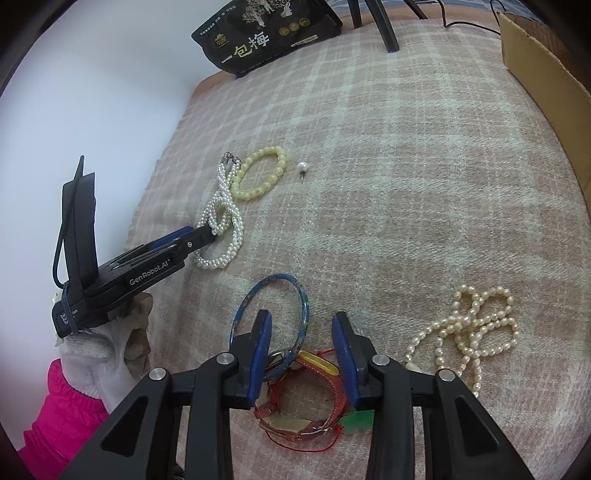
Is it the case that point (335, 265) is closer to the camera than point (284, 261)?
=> Yes
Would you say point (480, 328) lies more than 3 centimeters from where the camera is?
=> Yes
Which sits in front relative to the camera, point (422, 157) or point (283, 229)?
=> point (422, 157)
